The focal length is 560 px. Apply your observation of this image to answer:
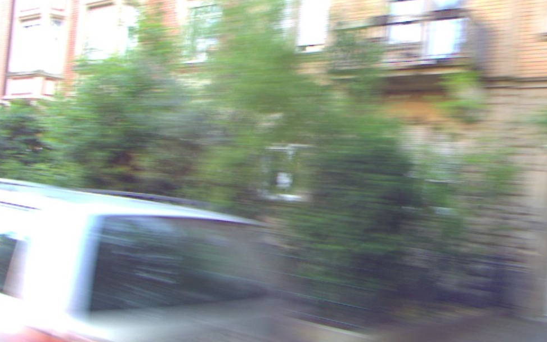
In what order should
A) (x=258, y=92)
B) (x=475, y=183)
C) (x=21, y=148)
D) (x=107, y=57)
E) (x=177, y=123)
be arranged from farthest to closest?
(x=21, y=148)
(x=475, y=183)
(x=107, y=57)
(x=177, y=123)
(x=258, y=92)

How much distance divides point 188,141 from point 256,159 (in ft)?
5.26

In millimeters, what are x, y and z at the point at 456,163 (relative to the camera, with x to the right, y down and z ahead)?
(3160, -159, 9329)

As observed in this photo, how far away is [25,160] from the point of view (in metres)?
12.0

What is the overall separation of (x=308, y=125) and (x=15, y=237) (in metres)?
3.68

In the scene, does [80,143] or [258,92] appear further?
[80,143]

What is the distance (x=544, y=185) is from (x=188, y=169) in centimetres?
667

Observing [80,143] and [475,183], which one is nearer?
[80,143]

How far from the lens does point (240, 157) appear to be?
704 cm

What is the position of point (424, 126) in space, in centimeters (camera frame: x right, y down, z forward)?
(337, -98, 1224)

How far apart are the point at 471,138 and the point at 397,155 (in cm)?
573

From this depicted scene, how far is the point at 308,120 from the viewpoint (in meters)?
6.12

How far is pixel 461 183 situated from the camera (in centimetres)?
947

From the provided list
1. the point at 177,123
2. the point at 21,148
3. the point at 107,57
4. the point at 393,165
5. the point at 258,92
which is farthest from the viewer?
the point at 21,148

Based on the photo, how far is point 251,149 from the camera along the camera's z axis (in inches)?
258

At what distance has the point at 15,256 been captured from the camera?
3.03 metres

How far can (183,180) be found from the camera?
833cm

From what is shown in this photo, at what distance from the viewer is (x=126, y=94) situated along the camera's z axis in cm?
988

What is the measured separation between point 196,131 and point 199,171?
0.71 metres

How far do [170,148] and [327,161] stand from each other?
272 cm

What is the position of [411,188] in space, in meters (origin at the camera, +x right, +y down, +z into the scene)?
(1.54, 0.18, 6.11)

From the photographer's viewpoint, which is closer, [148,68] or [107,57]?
[148,68]

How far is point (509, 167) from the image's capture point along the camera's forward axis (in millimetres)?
10633
